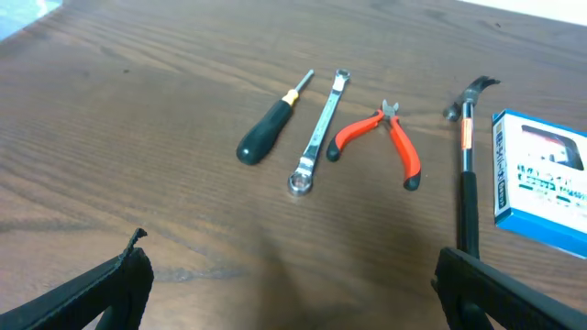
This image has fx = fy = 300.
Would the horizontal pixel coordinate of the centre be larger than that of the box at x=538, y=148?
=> No.
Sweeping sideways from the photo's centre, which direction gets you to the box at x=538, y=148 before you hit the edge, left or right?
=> Right.
